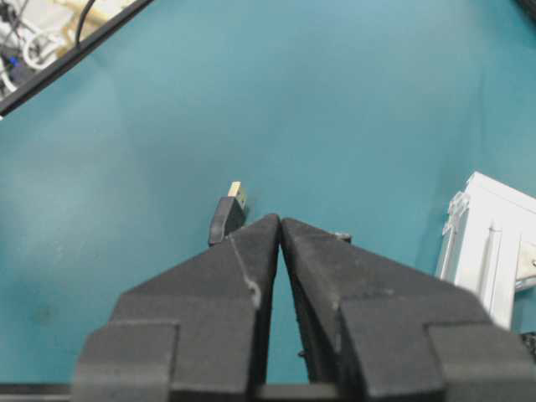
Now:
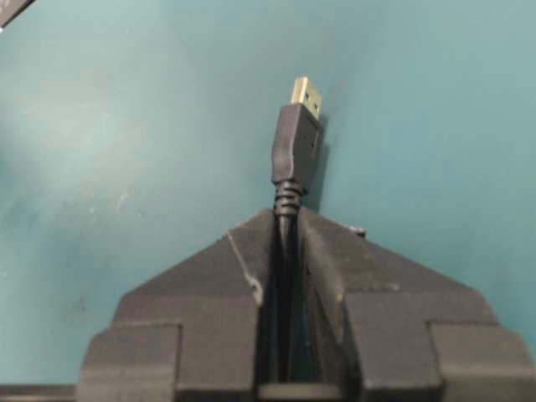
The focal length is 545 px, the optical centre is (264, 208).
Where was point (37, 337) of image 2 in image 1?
[41, 352]
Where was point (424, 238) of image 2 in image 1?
[287, 320]
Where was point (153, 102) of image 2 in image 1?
[131, 223]
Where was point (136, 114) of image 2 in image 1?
[120, 228]
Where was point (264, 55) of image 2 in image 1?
[203, 204]
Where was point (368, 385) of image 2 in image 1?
on the gripper
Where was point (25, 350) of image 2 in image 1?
[33, 359]
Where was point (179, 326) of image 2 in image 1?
on the gripper
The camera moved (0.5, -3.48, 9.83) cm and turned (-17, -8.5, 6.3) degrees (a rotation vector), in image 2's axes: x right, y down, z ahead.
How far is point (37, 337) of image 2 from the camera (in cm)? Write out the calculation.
Same point in image 1: (41, 352)
Lens distortion: small
Corrected for the turn = (41, 352) rotated by (17, 8.5, -6.3) degrees = (144, 202)
Parallax in y = 202 − 337 = -135 px
Pixels from centre = 202 − 208 = -6 px
Depth = (focal length × move down − pixels from centre × move ahead) / parallax = (545 × (-3.48) − (-6) × 9.83) / (-135) = (-1896.6 − (-58.98)) / (-135) = -1837.62 / (-135) = 13.6 cm
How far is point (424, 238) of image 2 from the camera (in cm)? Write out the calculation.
Same point in image 1: (287, 320)
Lens distortion: small
Corrected for the turn = (287, 320) rotated by (17, 8.5, -6.3) degrees = (372, 149)
Parallax in y = 149 − 238 = -89 px
Pixels from centre = 149 − 208 = -59 px
Depth = (focal length × move down − pixels from centre × move ahead) / parallax = (545 × (-3.48) − (-59) × 9.83) / (-89) = (-1896.6 − (-579.97)) / (-89) = -1316.63 / (-89) = 14.8 cm
